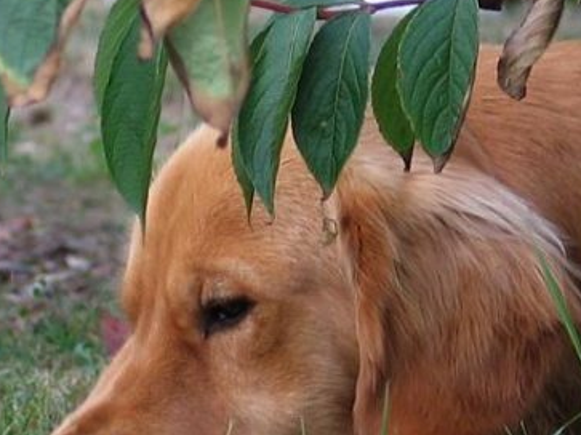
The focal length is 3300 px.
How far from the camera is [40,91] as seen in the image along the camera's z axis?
2578mm

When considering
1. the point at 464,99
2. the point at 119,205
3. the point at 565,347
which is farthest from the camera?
the point at 119,205

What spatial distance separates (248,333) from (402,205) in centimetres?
33

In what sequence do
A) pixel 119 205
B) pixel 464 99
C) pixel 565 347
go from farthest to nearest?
pixel 119 205, pixel 565 347, pixel 464 99

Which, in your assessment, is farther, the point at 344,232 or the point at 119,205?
the point at 119,205

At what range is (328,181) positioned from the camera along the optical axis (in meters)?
3.84

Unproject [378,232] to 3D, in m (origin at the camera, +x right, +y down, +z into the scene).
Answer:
(0.14, 0.02, 5.30)

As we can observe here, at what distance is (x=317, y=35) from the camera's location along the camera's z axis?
12.9 feet

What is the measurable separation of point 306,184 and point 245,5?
9.43 feet

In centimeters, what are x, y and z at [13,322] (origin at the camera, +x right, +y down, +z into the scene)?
(-75, 28, 891)

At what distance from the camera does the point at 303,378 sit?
5379 mm

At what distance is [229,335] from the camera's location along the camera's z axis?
5.41m

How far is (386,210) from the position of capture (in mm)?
5349

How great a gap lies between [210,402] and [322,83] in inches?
61.8

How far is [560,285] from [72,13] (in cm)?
263

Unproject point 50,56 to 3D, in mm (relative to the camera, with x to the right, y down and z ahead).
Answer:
(-188, -126, 2590)

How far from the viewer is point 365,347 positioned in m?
5.18

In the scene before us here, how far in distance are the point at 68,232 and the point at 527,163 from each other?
6.88 metres

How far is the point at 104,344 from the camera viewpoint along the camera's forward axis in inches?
323

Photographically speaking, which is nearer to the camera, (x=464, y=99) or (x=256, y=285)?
(x=464, y=99)

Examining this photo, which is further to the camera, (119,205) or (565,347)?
(119,205)

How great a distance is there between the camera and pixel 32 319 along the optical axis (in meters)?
8.99

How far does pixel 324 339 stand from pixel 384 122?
1.31m
